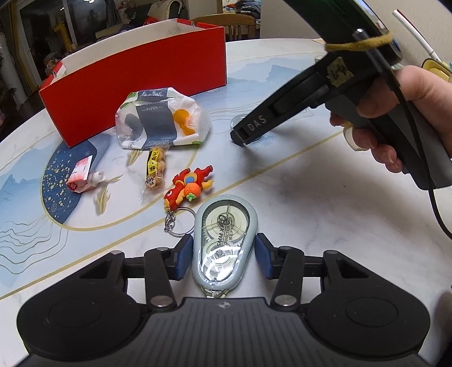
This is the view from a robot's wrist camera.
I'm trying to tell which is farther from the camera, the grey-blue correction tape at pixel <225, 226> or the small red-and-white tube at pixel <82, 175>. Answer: The small red-and-white tube
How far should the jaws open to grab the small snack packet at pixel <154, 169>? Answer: About 2.0cm
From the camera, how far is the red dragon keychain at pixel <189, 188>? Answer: About 18.7cm
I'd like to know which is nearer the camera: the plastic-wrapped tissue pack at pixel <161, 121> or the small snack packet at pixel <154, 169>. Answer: The small snack packet
